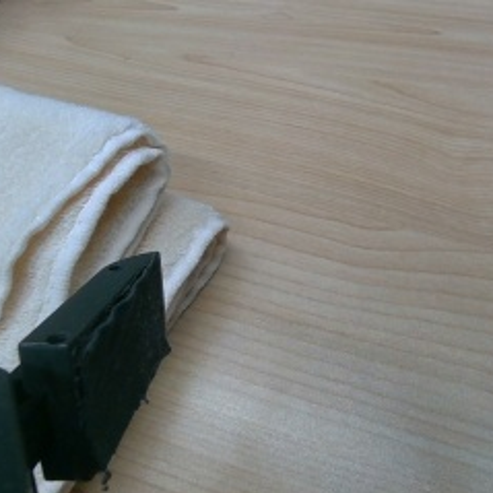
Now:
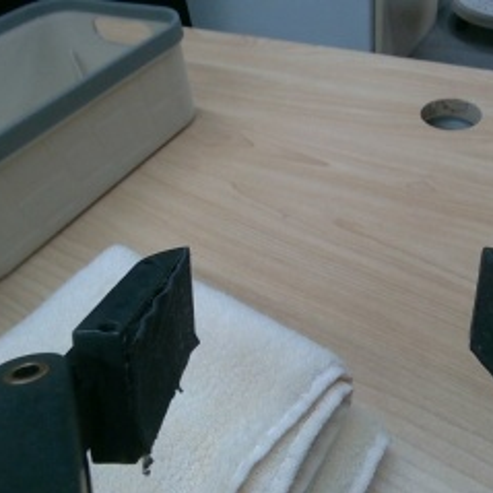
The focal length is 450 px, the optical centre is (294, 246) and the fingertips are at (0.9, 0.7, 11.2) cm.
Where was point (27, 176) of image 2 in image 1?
out of view
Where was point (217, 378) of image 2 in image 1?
out of view
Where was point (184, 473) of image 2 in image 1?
out of view
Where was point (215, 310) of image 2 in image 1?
out of view
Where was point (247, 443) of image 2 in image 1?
[27, 217]
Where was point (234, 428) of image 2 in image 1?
[15, 211]
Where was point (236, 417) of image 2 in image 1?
[17, 200]
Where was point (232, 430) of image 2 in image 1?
[13, 214]
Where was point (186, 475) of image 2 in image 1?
out of view
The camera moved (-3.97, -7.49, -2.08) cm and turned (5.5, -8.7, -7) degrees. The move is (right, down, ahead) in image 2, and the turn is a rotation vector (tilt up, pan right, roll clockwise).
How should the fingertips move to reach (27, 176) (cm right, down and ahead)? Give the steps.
Match in image 1: out of view, so can't triangulate
Depth by eye: about 28.6 cm
Right of the camera = (x - centre x) * depth / focal length = (27 - 294) * 28.6 / 450 = -17.0 cm
Down from the camera = (y - centre y) * depth / focal length = (176 - 246) * 28.6 / 450 = -4.4 cm
Offset = (right, down, depth) - fingertips = (-17.0, -4.4, 28.6) - (0.9, 0.7, 11.2) = (-17.9, -5.1, 17.4) cm
Is that point where the fingertips would close? no
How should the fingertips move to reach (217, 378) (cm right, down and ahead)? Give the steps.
Match in image 1: out of view, so can't triangulate
Depth by eye: about 18.0 cm
Right of the camera = (x - centre x) * depth / focal length = (217 - 294) * 18.0 / 450 = -3.1 cm
Down from the camera = (y - centre y) * depth / focal length = (378 - 246) * 18.0 / 450 = 5.3 cm
Offset = (right, down, depth) - fingertips = (-3.1, 5.3, 18.0) - (0.9, 0.7, 11.2) = (-4.0, 4.6, 6.8) cm
Is that point where the fingertips would close? no
